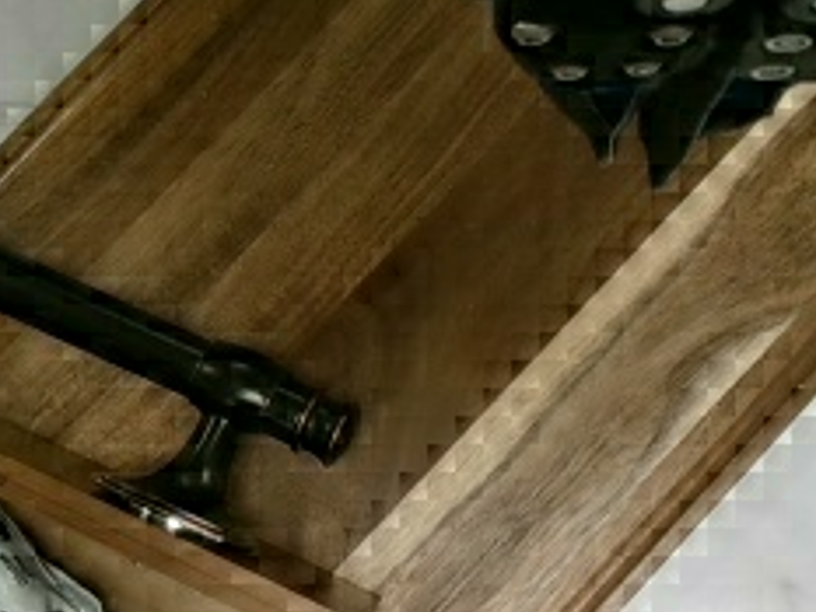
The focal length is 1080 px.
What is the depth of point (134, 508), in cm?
34.8
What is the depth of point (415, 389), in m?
0.435
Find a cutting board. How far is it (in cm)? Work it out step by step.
Pixel: (295, 169)
Edge pixels: (139, 11), (694, 519)
Size in the image = √((694 - 139)² + (519 - 11)²) = 752 px
Physical size ≈ 31.3 cm
Distance = focal length · physical size / size in the image = 1080 · 31.3 / 752 = 45.0 cm
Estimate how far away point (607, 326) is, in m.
0.433
